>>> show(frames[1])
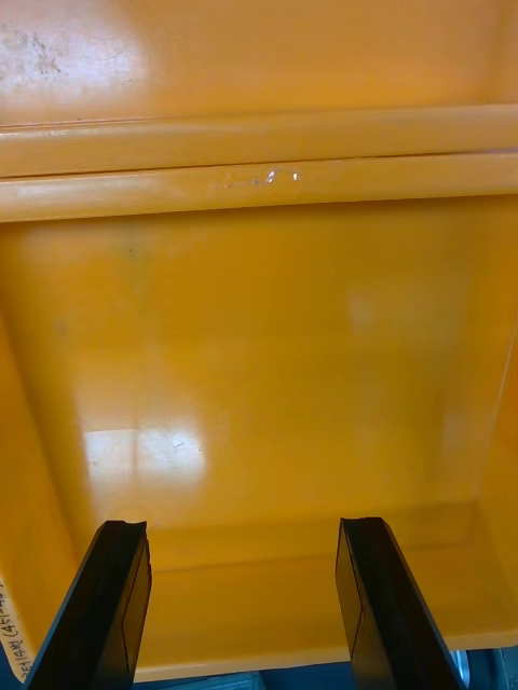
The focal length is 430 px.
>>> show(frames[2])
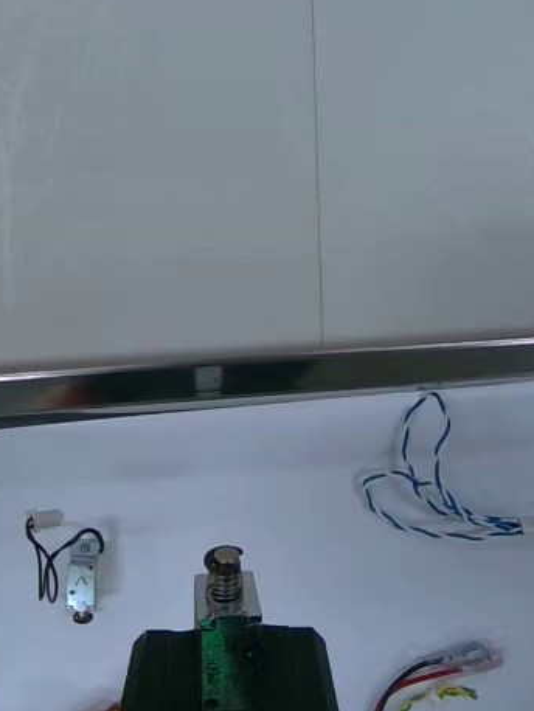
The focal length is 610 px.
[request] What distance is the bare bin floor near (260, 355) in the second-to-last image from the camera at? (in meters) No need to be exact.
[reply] 0.25 m.
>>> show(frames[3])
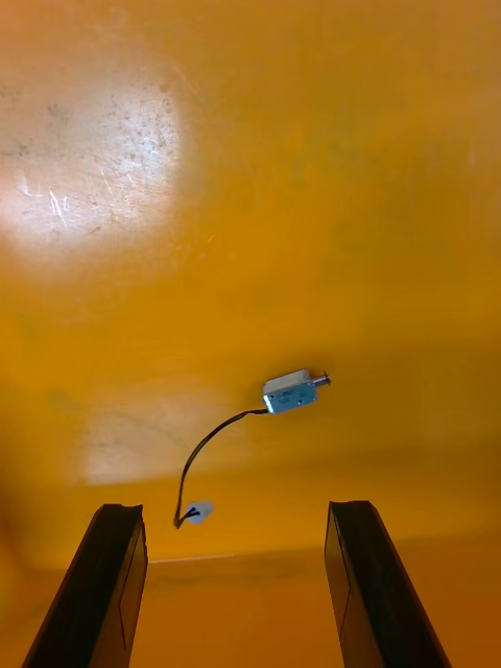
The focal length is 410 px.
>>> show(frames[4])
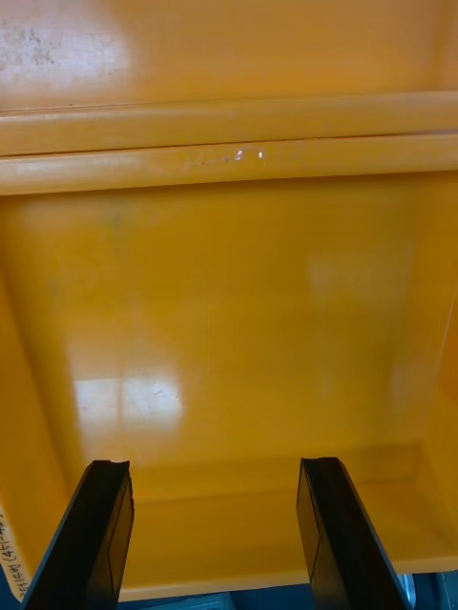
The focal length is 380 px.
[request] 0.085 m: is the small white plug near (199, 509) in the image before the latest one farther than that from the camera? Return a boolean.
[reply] True
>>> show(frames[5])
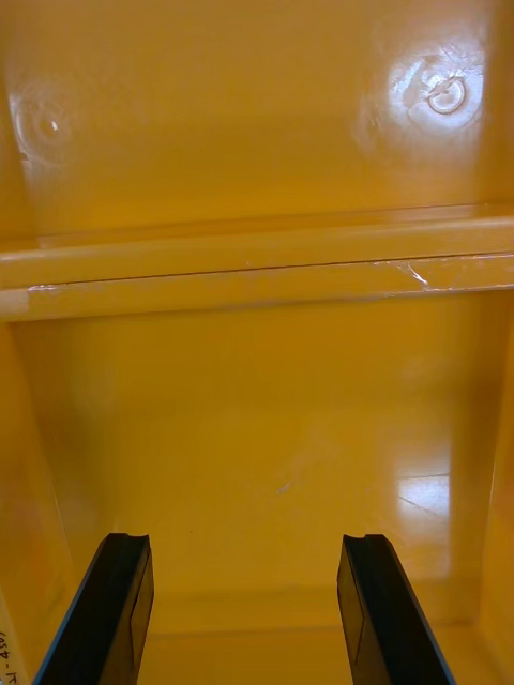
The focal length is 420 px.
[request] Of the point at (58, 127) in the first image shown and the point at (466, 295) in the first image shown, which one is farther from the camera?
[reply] The point at (466, 295) in the first image shown.
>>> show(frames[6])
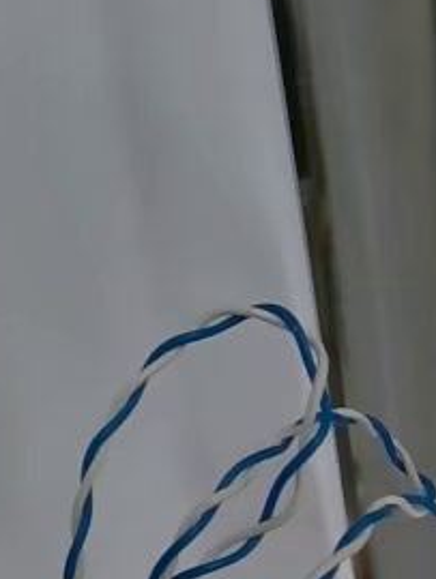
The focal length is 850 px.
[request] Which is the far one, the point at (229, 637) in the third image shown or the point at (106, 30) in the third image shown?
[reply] The point at (229, 637) in the third image shown.
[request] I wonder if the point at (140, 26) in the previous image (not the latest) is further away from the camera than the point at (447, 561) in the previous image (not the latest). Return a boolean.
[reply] False
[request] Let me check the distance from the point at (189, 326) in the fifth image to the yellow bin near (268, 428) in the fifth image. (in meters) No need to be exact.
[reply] 0.08 m.
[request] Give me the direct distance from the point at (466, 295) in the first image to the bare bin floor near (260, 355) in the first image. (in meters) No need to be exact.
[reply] 0.13 m.
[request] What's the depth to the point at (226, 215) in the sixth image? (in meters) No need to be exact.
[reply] 0.14 m.
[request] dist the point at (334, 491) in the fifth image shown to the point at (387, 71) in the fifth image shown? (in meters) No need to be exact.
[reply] 0.25 m.
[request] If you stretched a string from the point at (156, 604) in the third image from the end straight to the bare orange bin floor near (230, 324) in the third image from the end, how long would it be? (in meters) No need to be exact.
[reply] 0.26 m.
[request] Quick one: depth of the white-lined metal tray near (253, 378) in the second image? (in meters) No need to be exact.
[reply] 0.17 m.
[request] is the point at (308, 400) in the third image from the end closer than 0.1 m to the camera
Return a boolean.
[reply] False
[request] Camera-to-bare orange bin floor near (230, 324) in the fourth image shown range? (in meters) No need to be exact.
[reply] 0.26 m.
